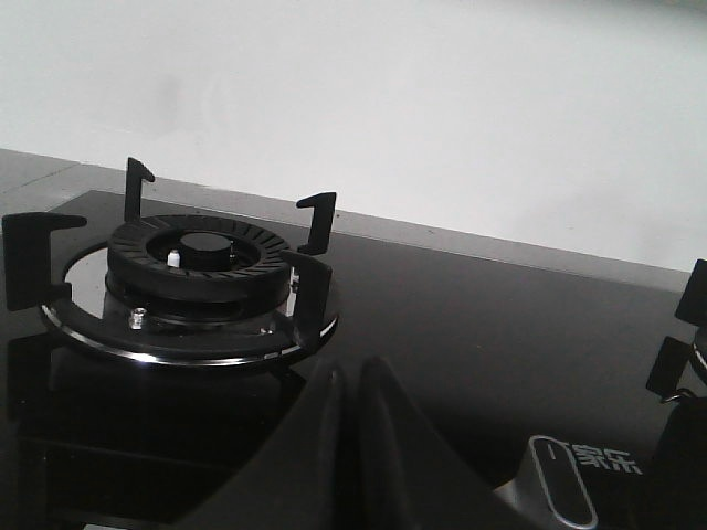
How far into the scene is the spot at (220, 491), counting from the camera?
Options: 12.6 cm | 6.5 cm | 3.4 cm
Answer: 6.5 cm
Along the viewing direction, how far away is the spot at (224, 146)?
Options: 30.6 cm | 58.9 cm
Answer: 58.9 cm
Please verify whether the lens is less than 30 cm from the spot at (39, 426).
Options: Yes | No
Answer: Yes
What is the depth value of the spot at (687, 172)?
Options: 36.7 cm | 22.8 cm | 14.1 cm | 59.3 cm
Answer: 59.3 cm
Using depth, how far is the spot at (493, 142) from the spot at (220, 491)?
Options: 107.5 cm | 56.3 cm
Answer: 56.3 cm
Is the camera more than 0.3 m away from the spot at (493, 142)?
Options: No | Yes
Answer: Yes
